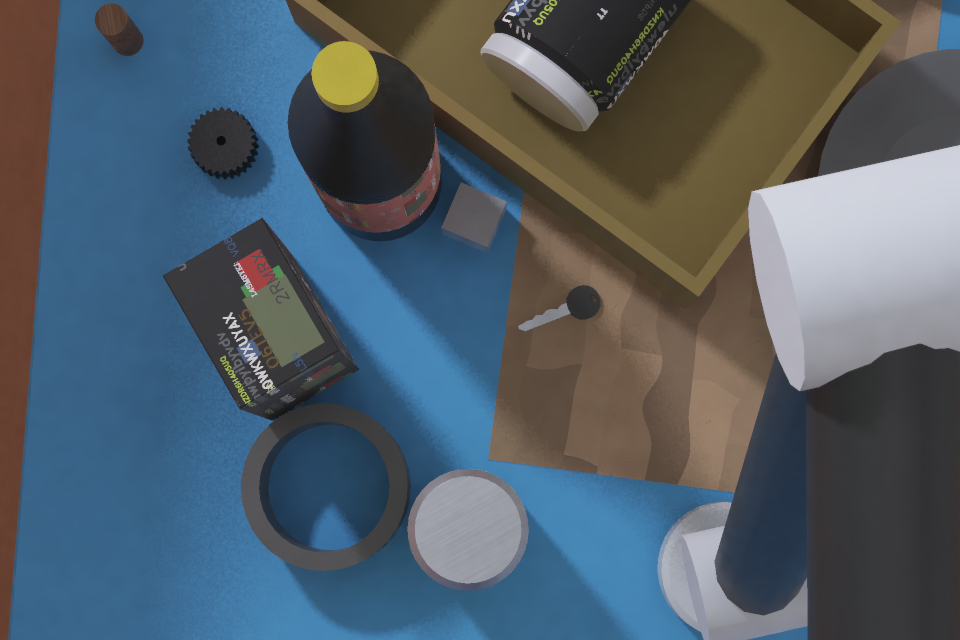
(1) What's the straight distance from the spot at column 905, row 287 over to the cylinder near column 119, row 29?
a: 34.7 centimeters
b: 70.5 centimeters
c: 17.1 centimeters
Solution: b
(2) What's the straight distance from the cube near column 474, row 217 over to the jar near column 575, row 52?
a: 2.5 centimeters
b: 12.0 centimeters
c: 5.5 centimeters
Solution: b
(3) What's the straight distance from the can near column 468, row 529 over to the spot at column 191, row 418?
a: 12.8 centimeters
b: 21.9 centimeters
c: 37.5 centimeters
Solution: b
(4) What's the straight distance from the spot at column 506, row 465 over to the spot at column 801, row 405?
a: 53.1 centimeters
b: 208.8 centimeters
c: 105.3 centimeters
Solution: a
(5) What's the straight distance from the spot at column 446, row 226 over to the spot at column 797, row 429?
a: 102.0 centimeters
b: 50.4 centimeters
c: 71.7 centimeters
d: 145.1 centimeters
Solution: b
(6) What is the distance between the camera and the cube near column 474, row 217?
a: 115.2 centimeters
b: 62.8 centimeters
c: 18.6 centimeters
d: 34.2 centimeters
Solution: a
